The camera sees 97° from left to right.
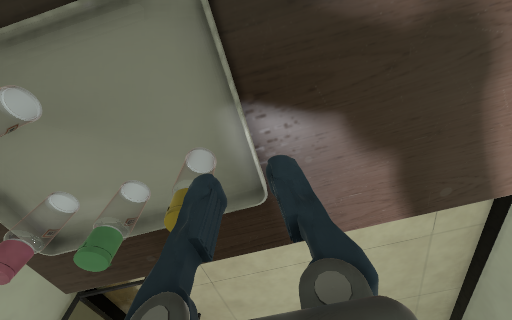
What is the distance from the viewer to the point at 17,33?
0.519ft

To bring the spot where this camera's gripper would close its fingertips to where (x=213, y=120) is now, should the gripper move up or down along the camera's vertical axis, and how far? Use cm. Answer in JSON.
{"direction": "up", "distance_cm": 4.8}

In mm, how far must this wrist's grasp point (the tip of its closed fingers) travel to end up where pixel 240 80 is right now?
106

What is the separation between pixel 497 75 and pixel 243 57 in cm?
22.7

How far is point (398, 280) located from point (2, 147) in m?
2.340

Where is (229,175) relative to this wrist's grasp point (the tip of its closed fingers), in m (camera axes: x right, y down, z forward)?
(-0.022, 0.004, 0.116)

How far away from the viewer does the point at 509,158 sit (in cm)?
25.0

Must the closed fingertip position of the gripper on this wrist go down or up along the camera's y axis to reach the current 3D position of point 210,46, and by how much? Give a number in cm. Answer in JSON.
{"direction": "up", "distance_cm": 10.0}

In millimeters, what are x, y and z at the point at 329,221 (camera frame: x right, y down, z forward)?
(25, 21, 78)

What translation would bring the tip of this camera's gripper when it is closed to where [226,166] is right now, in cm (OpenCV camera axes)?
(-2.5, -0.6, 11.0)

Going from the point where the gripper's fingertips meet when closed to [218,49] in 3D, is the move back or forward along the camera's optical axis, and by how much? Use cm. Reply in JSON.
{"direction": "forward", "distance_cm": 3.7}

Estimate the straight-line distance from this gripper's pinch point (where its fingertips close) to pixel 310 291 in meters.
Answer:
0.070

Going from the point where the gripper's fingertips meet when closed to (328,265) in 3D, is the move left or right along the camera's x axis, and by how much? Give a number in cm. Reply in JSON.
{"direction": "right", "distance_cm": 2.6}

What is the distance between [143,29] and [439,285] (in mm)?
2632

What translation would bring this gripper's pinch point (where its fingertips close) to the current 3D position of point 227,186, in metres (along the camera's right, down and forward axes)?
(-0.025, 0.017, 0.123)

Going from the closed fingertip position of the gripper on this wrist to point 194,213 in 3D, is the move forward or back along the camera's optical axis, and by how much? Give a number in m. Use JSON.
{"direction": "back", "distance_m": 0.023}

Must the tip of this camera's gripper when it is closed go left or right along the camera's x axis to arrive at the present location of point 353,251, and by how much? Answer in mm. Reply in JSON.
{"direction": "right", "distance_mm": 34}

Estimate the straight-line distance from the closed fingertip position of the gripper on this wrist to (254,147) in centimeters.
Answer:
9.7

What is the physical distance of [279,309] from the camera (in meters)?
1.954

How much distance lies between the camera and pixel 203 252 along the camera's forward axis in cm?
9.2
